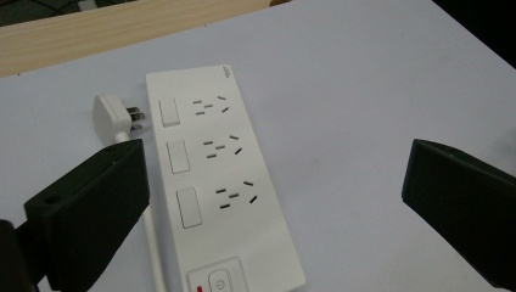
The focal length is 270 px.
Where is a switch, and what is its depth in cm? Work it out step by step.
Pixel: (186, 196)
Edges: (185, 188), (193, 225)
Apparent span = √((193 − 185)² + (225 − 188)²) = 38 px
Actual span ≈ 2.9 cm
Distance = focal length × actual span ÷ apparent span = 270 × 2.9 ÷ 38 = 20.6 cm
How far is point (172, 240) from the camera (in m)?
0.209
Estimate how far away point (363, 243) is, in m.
0.233
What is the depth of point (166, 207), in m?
0.219
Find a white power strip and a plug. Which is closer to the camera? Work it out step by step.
White power strip: at (235, 250), depth ≈ 19.1 cm
Plug: at (115, 118), depth ≈ 21.2 cm
Depths: 19.1 < 21.2
Answer: white power strip
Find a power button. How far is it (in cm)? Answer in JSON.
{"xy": [219, 278], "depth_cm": 18.0}
